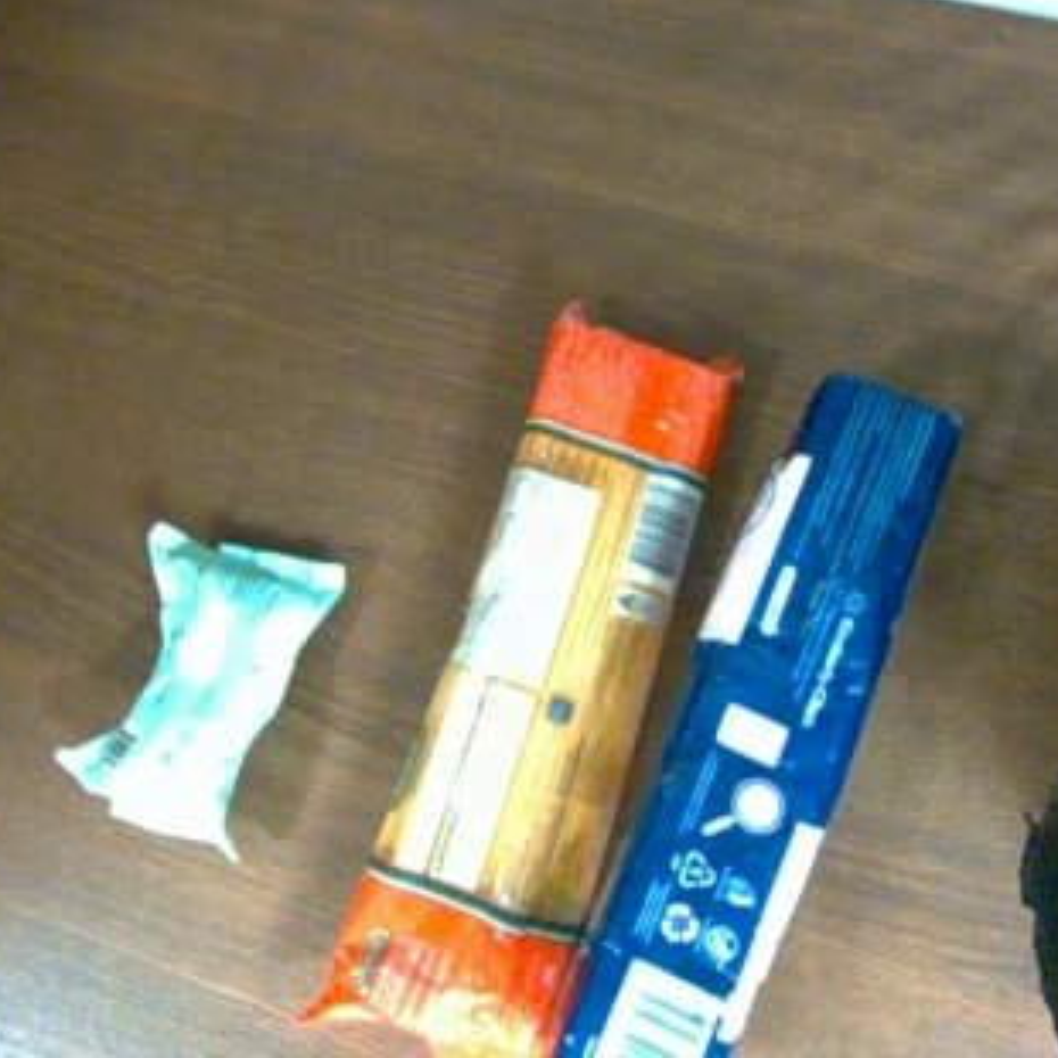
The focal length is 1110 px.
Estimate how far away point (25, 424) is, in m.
0.517
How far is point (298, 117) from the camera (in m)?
0.551
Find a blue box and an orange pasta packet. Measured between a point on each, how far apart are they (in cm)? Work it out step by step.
Blue box: pixel (813, 585), depth ≈ 39.0 cm
Orange pasta packet: pixel (479, 882), depth ≈ 40.6 cm
Gap in the image plane ≈ 16.2 cm
Depth gap = 40.6 - 39.0 = 1.6 cm
Straight-line distance = √(gap in the image plane² + depth gap²) = √(16.2² + 1.6²) = 16.3 cm
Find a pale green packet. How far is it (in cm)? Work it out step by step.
Position in the image: (244, 598)
Edge pixels: (141, 823), (248, 550)
Size in the image = √((248 - 141)² + (823 - 550)²) = 293 px
Physical size ≈ 11.4 cm
Depth = focal length · physical size / size in the image = 1110 · 11.4 / 293 = 43.2 cm
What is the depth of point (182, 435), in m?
0.508
